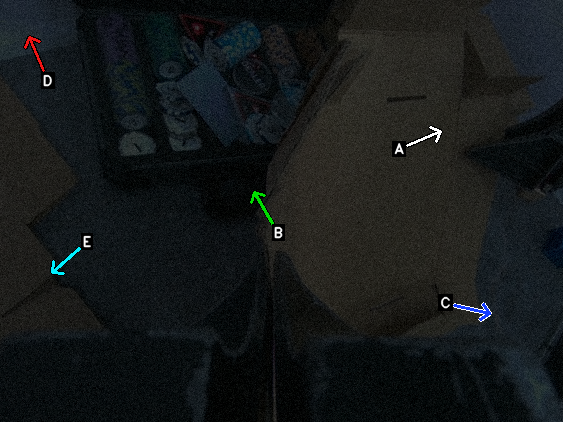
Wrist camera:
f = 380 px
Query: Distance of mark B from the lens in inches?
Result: approx. 18.1 in
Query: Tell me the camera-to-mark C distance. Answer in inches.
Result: approx. 21.9 in
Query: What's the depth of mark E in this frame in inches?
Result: approx. 13.1 in
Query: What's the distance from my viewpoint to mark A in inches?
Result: approx. 15.8 in
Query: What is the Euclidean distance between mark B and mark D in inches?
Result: approx. 12.6 in
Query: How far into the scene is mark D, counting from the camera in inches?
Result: approx. 17.3 in
